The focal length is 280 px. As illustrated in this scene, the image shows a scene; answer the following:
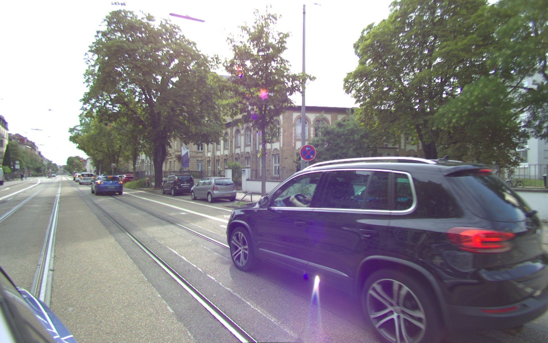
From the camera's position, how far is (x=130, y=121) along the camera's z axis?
91.5ft

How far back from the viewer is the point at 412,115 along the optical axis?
21.9m

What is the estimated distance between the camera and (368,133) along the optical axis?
69.6 feet

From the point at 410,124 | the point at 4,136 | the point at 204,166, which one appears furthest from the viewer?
the point at 4,136

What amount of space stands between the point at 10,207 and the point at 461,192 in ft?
58.5

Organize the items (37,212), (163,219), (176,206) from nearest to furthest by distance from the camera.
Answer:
(163,219) → (37,212) → (176,206)

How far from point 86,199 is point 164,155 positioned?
1157 centimetres

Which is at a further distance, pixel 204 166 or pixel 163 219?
pixel 204 166

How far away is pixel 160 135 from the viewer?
2683 centimetres

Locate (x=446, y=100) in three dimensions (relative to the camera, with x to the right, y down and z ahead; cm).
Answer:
(1145, -441, 1845)

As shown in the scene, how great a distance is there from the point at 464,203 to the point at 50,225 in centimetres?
1011

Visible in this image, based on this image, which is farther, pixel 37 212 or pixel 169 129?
pixel 169 129

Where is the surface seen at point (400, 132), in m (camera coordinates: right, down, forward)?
(11.12, -3.14, 24.17)

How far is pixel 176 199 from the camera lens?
62.4ft

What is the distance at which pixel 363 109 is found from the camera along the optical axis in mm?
24361

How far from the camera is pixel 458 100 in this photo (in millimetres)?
15455

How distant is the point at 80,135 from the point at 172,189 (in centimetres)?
5406

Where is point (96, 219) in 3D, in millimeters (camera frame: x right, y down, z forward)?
(-5720, 1587, 9401)

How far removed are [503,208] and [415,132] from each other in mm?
19822

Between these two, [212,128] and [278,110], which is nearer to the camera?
[278,110]

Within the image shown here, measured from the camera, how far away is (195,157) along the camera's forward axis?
5272cm

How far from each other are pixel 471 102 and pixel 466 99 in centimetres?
36

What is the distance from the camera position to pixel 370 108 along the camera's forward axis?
2335 centimetres
